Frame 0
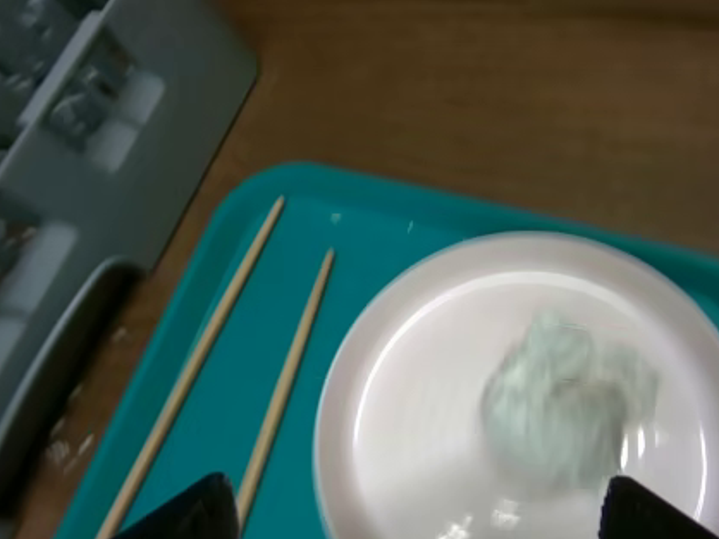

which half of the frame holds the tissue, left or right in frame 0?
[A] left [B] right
B
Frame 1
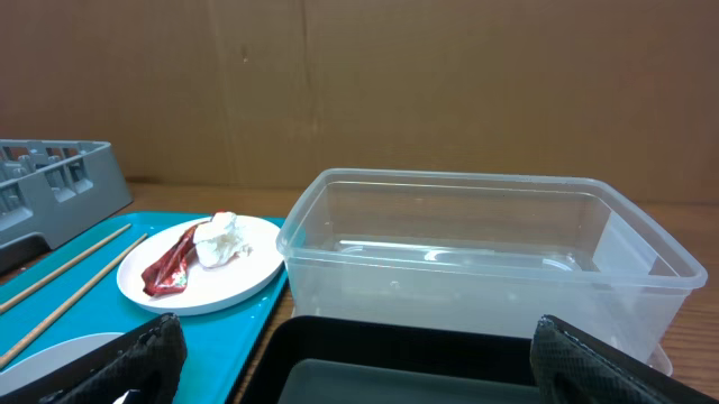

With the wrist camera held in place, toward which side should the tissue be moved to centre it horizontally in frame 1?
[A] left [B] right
B
